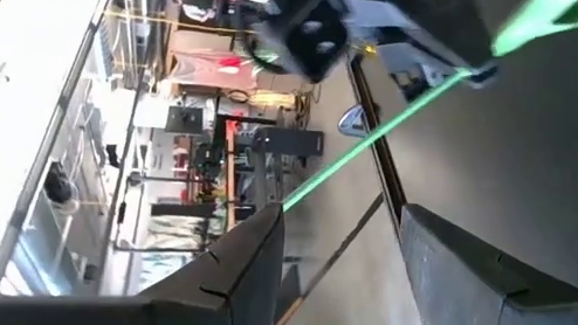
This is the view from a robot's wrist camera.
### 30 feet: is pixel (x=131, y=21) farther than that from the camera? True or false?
False.

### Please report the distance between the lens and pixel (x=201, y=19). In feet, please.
Roughly 18.8 feet from the viewpoint.

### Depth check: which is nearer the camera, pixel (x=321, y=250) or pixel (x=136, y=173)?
Pixel (x=321, y=250) is closer.

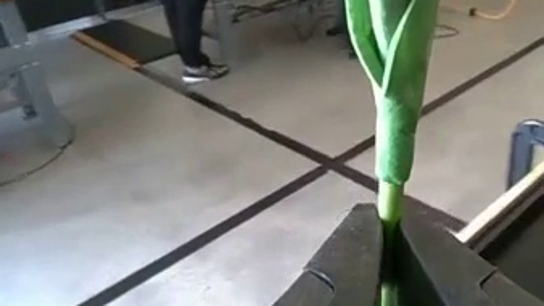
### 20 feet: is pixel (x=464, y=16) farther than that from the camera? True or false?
False.

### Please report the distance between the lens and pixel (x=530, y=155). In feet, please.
Roughly 2.2 feet from the viewpoint.

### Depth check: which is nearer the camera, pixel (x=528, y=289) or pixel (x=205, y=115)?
Pixel (x=528, y=289) is closer.

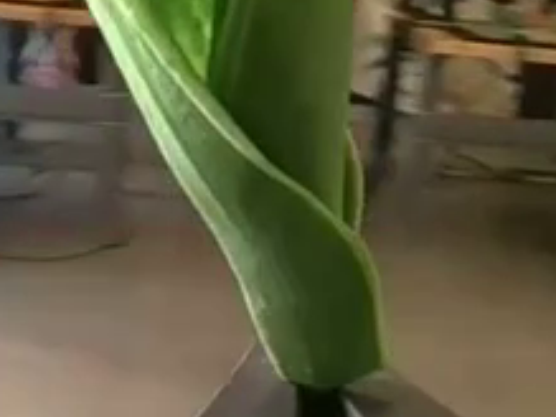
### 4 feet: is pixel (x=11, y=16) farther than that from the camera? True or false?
True.

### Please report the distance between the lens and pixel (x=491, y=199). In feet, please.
Roughly 13.3 feet from the viewpoint.

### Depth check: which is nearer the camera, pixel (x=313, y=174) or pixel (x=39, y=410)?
Pixel (x=313, y=174) is closer.

